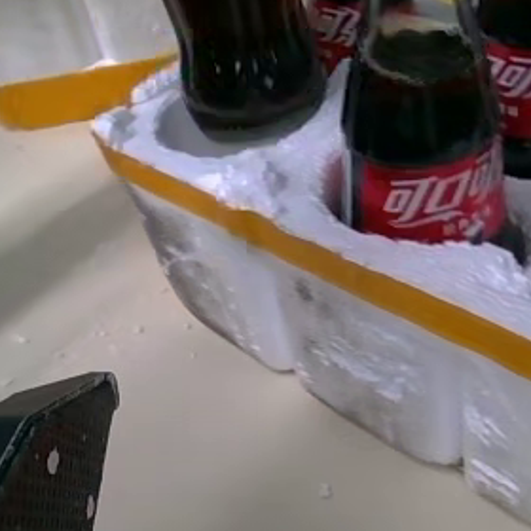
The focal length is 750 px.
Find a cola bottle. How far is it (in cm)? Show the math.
Pixel: (232, 0)
Endpoints: (178, 41), (305, 9)
Apparent span = sqrt((305 - 178)**2 + (41 - 9)**2) = 131 px
Real span ~ 4.9 cm
Depth = focal length * real span / apparent span = 750 * 4.9 / 131 = 28.1 cm
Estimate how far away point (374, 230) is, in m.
0.234
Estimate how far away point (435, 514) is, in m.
0.267
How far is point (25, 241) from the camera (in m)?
0.431
